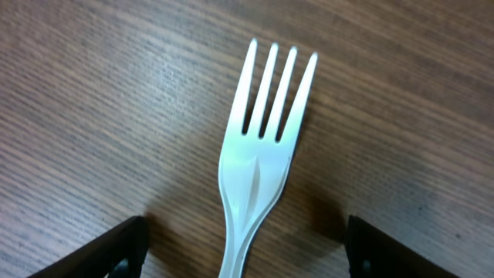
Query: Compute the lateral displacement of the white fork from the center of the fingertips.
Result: Right by 0.4 centimetres
